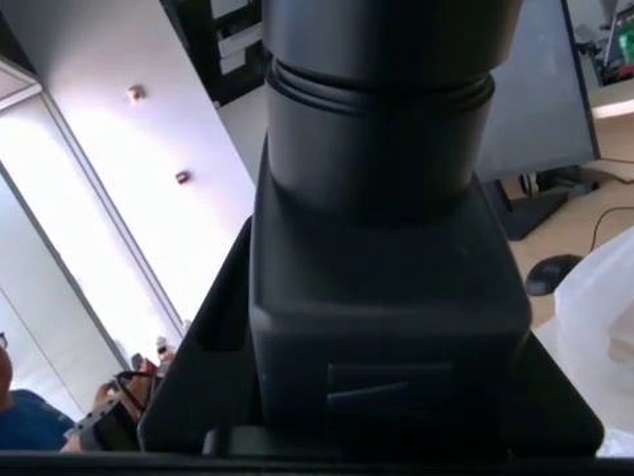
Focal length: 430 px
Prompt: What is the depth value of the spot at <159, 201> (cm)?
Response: about 353.4 centimetres

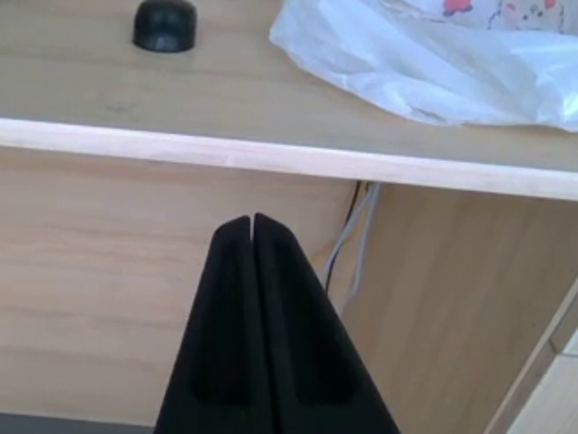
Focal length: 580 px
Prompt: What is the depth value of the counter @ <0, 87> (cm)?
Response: about 36.8 centimetres

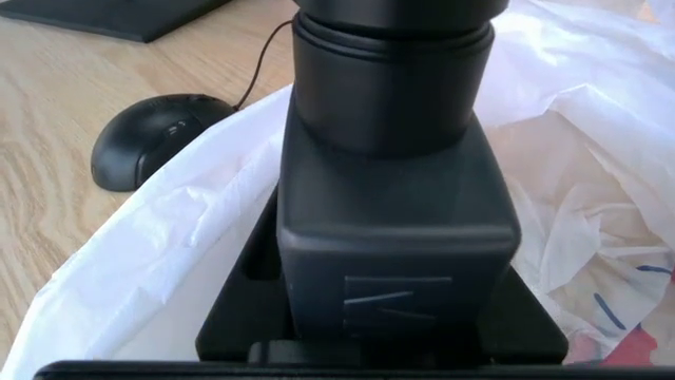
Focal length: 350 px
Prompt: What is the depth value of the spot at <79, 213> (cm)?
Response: about 19.1 centimetres

